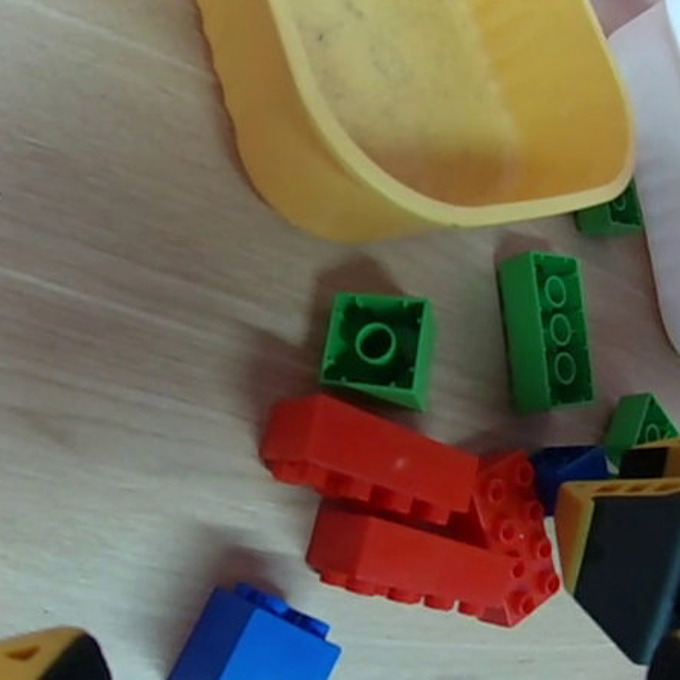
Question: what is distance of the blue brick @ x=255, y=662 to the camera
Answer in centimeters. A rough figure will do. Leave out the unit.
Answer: 16

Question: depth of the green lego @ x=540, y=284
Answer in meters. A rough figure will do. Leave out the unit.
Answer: 0.26

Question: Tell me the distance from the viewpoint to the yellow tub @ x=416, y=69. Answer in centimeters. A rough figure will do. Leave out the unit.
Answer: 26

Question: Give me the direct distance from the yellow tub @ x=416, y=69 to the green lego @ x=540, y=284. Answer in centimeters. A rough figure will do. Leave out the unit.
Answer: 11

